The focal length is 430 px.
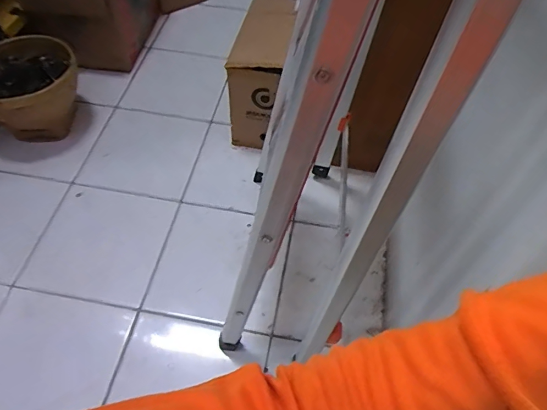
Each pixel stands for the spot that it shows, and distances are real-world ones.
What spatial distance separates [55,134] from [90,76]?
24.3 centimetres

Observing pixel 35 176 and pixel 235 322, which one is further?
pixel 35 176

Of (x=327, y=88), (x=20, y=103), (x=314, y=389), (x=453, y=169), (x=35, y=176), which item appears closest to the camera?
(x=314, y=389)

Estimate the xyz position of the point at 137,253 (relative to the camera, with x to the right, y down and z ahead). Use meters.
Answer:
(-0.332, 0.119, 1.047)

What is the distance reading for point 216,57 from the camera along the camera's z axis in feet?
5.077

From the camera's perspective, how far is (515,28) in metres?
0.488

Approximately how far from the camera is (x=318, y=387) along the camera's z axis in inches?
11.22

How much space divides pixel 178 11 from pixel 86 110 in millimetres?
552

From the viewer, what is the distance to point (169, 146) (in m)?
1.209

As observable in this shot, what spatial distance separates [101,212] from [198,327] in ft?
1.305

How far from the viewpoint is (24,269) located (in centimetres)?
97.8

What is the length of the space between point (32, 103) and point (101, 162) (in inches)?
8.46

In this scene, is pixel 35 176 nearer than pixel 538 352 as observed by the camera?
No

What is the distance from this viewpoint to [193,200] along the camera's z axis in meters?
1.119

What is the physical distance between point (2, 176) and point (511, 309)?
124.6cm

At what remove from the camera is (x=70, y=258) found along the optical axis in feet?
3.326

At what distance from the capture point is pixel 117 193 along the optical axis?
111.9 centimetres

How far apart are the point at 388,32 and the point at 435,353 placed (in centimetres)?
69.8

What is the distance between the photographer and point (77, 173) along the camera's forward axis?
1.145 m

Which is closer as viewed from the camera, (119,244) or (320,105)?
(320,105)

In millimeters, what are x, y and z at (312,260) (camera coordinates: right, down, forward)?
(93, 133, 1016)

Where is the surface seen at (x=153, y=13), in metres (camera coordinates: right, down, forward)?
(-0.421, -0.670, 1.499)

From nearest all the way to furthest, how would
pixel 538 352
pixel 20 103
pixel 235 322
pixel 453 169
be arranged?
1. pixel 538 352
2. pixel 453 169
3. pixel 235 322
4. pixel 20 103
